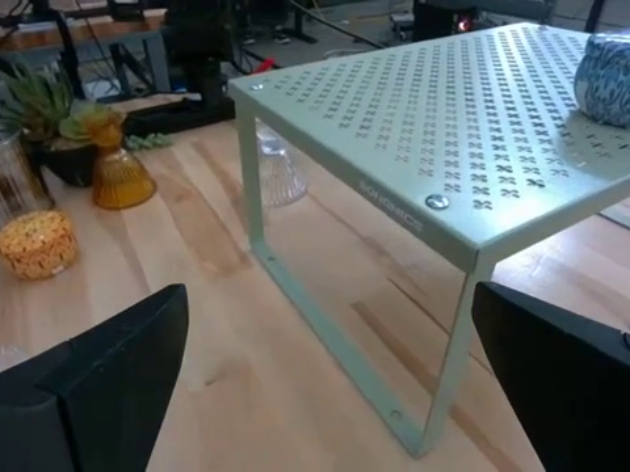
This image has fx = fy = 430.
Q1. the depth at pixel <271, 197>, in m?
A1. Approximately 0.454 m.

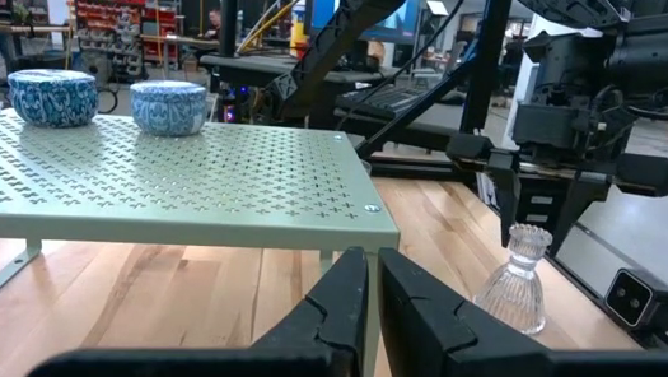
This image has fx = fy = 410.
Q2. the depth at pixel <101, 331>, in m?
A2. Approximately 0.294 m.

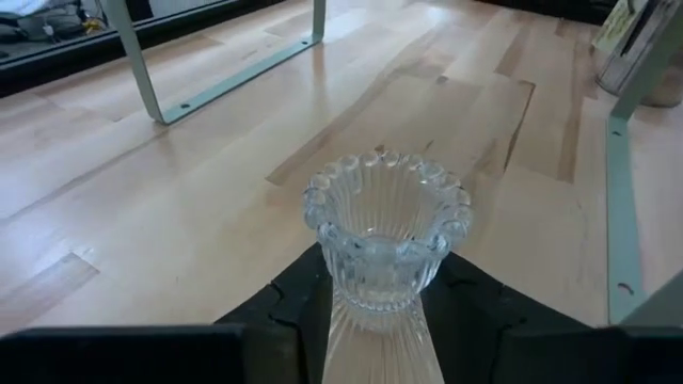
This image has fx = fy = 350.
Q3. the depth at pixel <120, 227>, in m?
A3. Approximately 0.184 m.

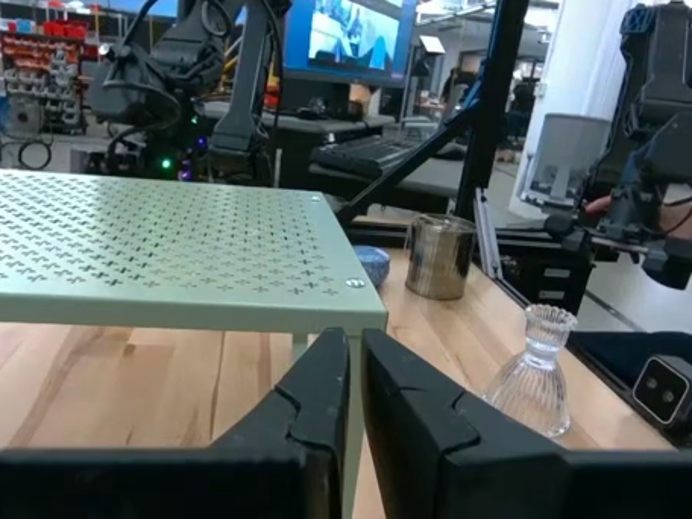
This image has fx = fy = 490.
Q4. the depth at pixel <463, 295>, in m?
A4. Approximately 0.517 m.

